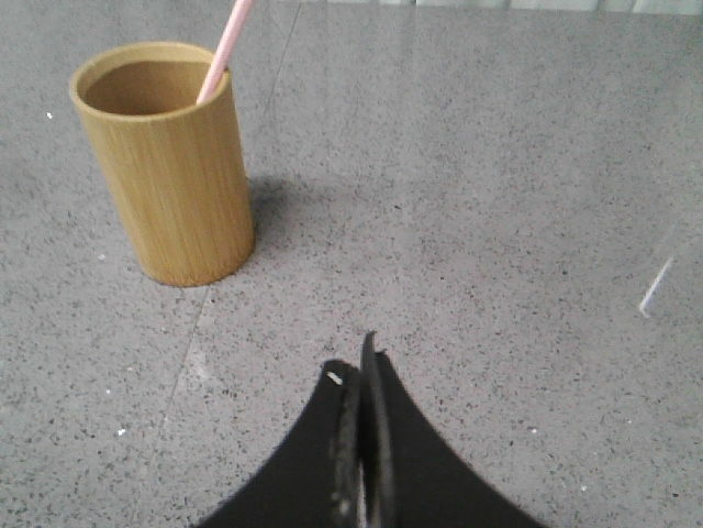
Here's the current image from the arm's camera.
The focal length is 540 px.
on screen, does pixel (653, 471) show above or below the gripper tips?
below
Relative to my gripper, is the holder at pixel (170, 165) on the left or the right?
left
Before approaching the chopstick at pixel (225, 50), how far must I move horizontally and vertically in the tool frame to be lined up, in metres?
0.07 metres to the left, 0.07 metres up
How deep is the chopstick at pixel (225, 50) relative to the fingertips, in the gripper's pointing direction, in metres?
around 0.21 metres
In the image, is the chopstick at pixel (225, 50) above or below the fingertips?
above
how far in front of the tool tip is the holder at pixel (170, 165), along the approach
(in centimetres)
around 19 centimetres
